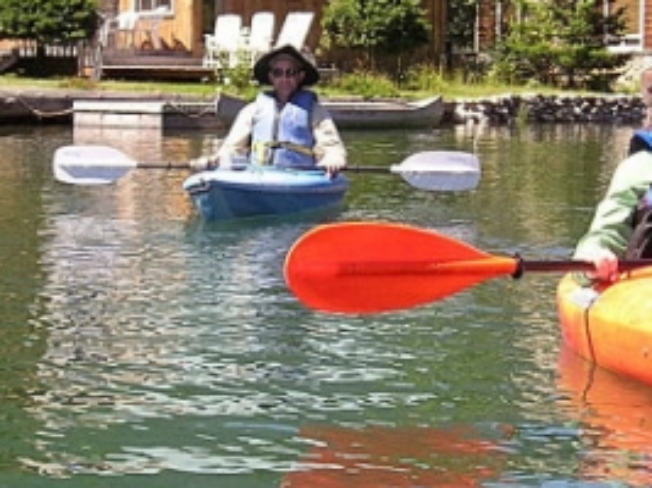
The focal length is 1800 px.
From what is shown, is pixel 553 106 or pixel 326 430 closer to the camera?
pixel 326 430

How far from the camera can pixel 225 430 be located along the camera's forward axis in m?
7.96

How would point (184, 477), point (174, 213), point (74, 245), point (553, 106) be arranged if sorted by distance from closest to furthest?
point (184, 477) < point (74, 245) < point (174, 213) < point (553, 106)

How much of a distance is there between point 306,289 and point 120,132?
799 inches

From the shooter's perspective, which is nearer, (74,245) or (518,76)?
(74,245)

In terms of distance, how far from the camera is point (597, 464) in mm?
7315

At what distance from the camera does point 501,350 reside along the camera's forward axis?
10009 mm

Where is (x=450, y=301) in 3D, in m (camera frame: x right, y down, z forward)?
(0.82, 0.38, 11.81)

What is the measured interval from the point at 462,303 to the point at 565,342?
2.02 metres

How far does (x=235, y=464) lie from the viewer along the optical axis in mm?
7329

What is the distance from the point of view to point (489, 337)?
10.4 m

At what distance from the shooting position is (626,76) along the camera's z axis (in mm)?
41878

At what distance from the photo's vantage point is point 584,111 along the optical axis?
36.6 m

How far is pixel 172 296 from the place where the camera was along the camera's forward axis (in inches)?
469

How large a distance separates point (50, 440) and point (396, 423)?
1549 millimetres

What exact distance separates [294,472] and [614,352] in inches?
84.7

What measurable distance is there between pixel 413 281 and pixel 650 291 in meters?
1.26

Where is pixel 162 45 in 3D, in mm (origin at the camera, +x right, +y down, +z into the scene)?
(-3381, -4119, 37365)

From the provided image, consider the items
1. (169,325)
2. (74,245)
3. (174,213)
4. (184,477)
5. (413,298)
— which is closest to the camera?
(184,477)

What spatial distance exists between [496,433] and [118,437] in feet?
5.41

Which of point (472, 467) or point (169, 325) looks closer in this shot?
point (472, 467)

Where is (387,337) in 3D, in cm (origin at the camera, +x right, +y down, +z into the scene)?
(35, 55, 1045)

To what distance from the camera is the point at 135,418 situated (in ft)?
26.8
